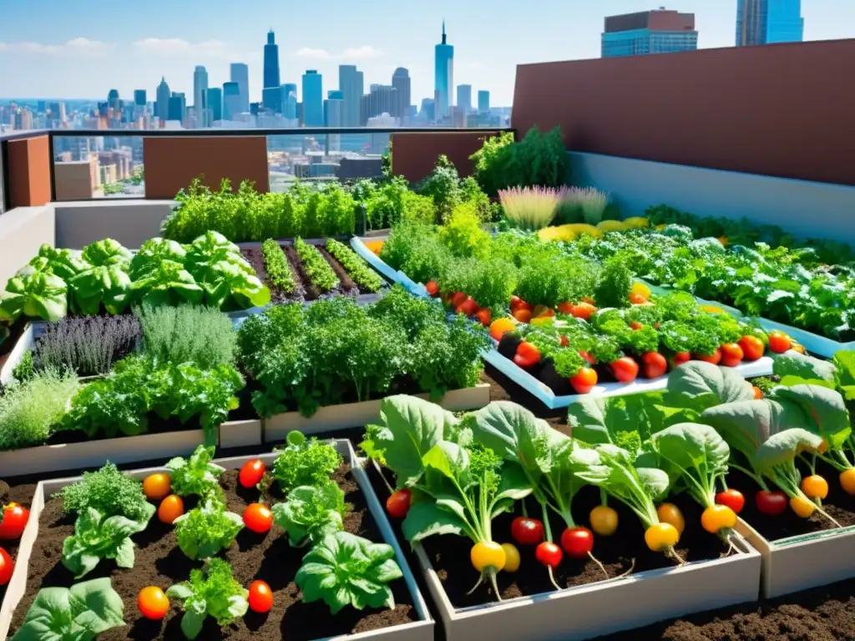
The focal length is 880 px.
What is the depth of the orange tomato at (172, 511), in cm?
327.1
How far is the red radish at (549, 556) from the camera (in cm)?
291.8
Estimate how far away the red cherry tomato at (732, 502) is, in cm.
326.2
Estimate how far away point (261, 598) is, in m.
2.75
